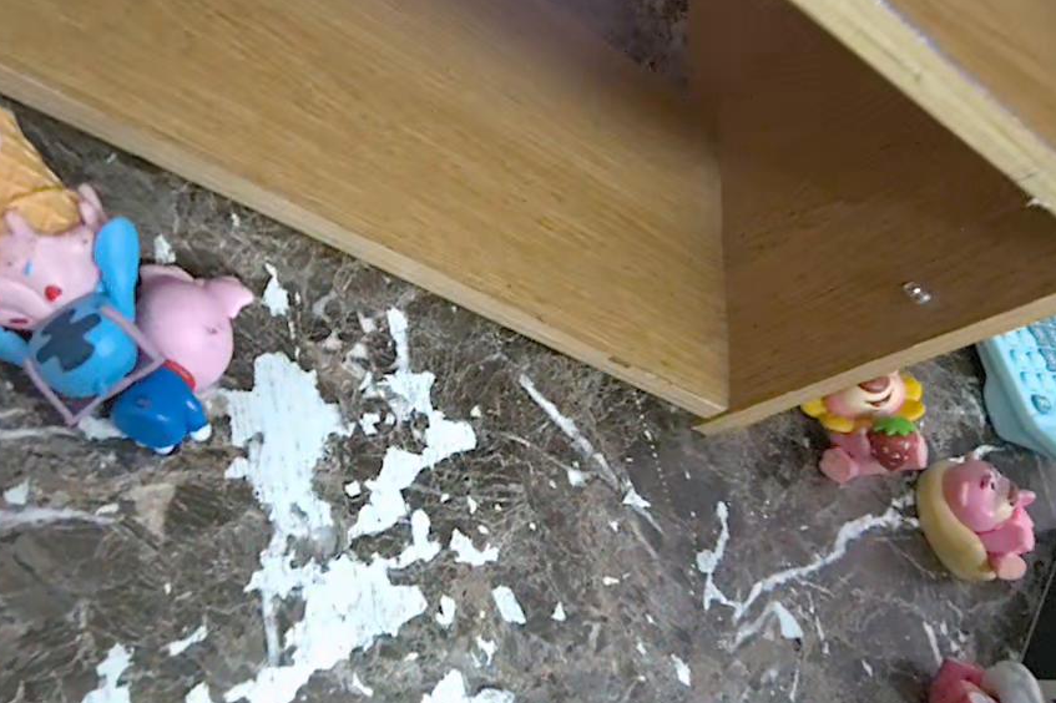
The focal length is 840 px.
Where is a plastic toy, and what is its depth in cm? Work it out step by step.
Position in the image: (973, 507)
Endpoints: (976, 460), (976, 580)
Size in pixels = 580 − 460 = 120 px
Real size ≈ 5.9 cm
Distance from the camera = focal length × real size / size in pixels = 840 × 5.9 / 120 = 41.3 cm
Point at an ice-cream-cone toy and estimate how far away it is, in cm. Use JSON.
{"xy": [0, 175], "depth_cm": 21.4}
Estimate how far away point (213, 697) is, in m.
0.23
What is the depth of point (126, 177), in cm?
26.4
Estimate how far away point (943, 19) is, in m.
0.19
